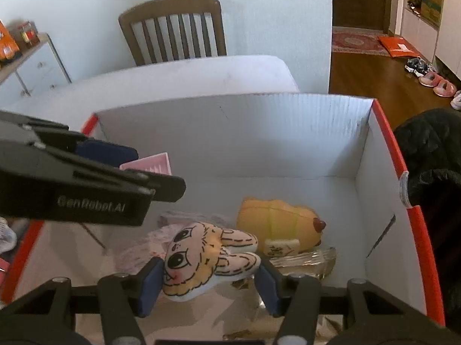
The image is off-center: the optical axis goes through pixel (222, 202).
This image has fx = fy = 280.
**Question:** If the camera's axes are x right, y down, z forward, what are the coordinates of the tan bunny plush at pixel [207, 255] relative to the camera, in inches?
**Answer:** -0.1, 1.1, 5.0

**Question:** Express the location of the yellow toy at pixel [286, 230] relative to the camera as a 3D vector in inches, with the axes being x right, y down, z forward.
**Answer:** 2.4, 1.1, 8.7

